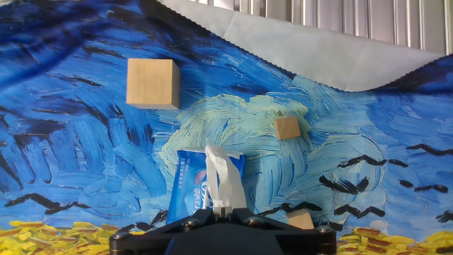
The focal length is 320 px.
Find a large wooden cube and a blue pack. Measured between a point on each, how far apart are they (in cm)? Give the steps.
Large wooden cube: pixel (153, 74), depth: about 41.0 cm
Blue pack: pixel (189, 185), depth: about 40.6 cm
Gap across the image: about 14.9 cm
Depth gap = 41.0 - 40.6 = 0.4 cm
Total distance = sqrt(gap across the image^2 + depth gap^2) = sqrt(14.9^2 + 0.4^2) = 14.9 cm
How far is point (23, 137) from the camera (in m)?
0.454
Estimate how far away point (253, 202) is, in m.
0.449
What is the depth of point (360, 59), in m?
0.465
